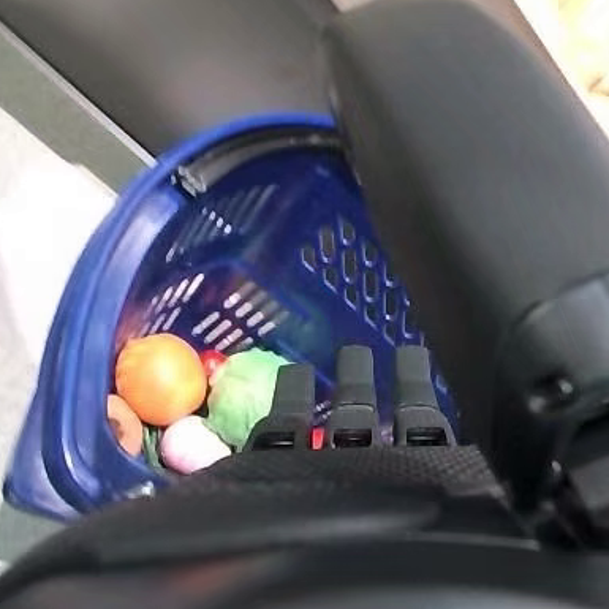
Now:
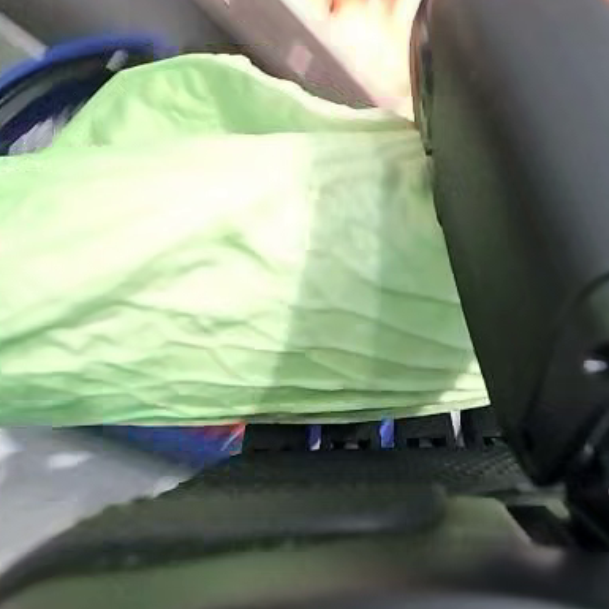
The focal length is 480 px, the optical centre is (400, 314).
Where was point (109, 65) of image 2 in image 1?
[305, 145]
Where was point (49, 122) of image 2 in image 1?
[231, 199]
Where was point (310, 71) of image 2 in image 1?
hidden
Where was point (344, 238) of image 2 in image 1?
out of view
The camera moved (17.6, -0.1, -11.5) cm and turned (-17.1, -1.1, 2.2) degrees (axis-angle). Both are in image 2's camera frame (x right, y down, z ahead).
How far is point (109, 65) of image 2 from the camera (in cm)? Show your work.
Match in image 1: (305, 145)
Lens distortion: small
Corrected for the turn = (305, 145) rotated by (17.1, 1.1, -2.2) degrees = (289, -35)
Disparity in x = 289 - 109 = 180 px
Pixels from centre = 289 - 400 = -111 px
Depth = (focal length · move right - pixels from centre · move ahead) / disparity = (480 · 17.6 - (-111) · (-11.5)) / 180 = (8448 - 1276.5) / 180 = 7171.5 / 180 = 39.8 cm
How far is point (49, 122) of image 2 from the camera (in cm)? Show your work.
Match in image 1: (231, 199)
Lens distortion: small
Corrected for the turn = (231, 199) rotated by (17.1, 1.1, -2.2) degrees = (213, 40)
Disparity in x = 213 - 49 = 164 px
Pixels from centre = 213 - 400 = -187 px
Depth = (focal length · move right - pixels from centre · move ahead) / disparity = (480 · 17.6 - (-187) · (-11.5)) / 164 = (8448 - 2150.5) / 164 = 6297.5 / 164 = 38.4 cm
